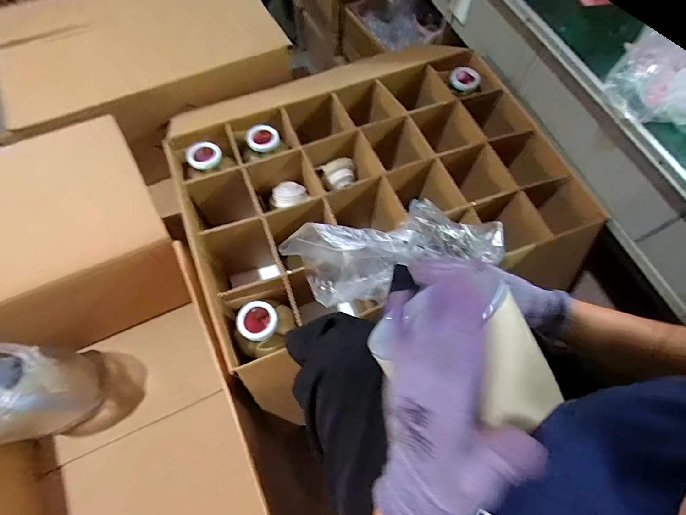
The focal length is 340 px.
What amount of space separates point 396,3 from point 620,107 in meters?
1.254

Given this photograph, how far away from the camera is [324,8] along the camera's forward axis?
1.507 m

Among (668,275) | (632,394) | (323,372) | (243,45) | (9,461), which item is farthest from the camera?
(243,45)

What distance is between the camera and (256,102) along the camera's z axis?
95.3 centimetres

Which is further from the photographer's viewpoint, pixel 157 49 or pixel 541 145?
pixel 157 49

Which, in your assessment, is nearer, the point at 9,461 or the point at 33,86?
the point at 9,461

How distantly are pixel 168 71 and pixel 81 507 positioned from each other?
1.164 meters

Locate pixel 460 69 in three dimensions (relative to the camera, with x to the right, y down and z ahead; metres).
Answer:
(0.270, -0.433, 0.791)

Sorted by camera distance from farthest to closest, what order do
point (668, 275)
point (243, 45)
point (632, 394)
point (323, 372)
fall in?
1. point (243, 45)
2. point (668, 275)
3. point (323, 372)
4. point (632, 394)

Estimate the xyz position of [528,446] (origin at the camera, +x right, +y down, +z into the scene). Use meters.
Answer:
(0.090, 0.092, 0.168)

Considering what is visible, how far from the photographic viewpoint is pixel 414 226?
54.7 centimetres

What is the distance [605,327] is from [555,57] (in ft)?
1.735

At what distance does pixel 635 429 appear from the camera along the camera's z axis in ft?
0.755

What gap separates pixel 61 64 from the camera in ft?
3.496

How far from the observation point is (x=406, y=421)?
0.746 ft

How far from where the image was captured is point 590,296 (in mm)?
967

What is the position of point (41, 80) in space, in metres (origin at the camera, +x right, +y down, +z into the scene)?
(-0.948, -0.557, 1.082)

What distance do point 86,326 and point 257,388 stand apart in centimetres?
48.9

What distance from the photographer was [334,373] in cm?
40.3

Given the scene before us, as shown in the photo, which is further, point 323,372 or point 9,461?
point 9,461

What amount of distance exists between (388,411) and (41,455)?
33.68 inches

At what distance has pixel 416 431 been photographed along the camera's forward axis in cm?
21.8

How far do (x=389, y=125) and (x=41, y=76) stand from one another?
45.21 inches
